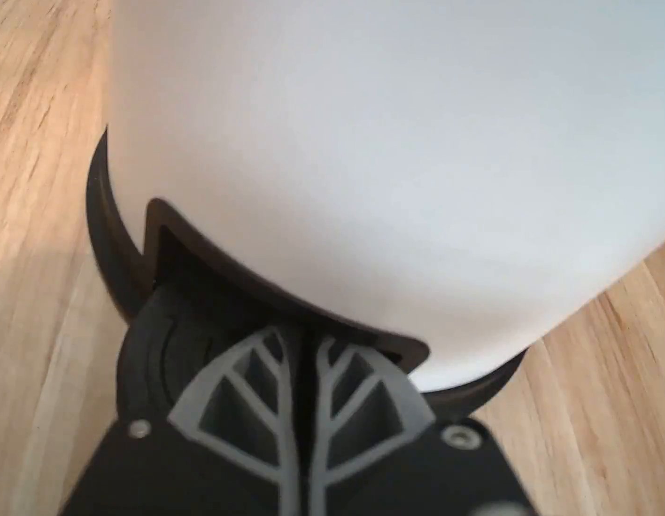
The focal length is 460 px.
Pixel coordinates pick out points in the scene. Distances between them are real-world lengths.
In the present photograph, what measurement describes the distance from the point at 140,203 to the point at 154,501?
6.9cm

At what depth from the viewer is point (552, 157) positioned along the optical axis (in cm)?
6.4

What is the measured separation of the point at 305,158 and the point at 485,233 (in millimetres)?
32

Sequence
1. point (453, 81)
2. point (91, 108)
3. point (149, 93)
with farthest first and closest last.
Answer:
point (91, 108) → point (149, 93) → point (453, 81)

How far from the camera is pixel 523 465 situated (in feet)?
0.481

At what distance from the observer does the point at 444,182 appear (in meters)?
0.069

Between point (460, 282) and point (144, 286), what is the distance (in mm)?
84

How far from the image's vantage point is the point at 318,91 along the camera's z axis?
6.3 centimetres

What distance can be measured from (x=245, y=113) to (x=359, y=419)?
56 mm

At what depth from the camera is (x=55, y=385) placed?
111mm

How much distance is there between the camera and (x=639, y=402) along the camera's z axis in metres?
0.182

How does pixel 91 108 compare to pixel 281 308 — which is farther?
pixel 91 108

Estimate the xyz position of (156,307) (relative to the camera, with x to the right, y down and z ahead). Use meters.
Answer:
(-0.042, 0.012, 0.107)

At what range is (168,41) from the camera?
0.070 m

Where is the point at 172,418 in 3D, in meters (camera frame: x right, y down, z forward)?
(-0.026, 0.027, 0.075)

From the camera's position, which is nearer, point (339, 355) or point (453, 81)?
point (453, 81)

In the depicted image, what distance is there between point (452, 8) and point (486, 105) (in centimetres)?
1.4

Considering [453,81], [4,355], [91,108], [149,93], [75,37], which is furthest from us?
[75,37]

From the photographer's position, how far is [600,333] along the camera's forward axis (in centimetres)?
19.8

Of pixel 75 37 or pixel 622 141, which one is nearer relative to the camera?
pixel 622 141

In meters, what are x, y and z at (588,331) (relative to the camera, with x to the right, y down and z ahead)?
(0.110, 0.032, 0.196)

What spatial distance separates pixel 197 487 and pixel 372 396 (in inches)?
1.40

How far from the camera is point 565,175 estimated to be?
0.067 m
